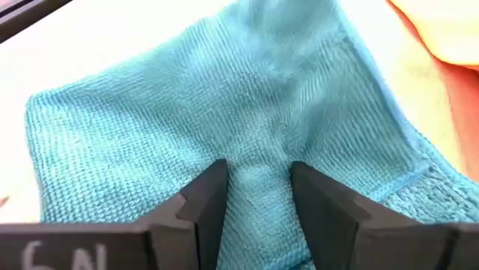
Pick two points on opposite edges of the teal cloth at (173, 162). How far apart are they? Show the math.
True size ≈ 15.1 cm
Edges: (41, 199), (393, 101)
Size in pixels = √((393 - 41)² + (199 - 101)²) = 365 px
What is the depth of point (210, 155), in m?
0.114
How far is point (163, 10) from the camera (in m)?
0.128
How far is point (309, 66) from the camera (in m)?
0.120
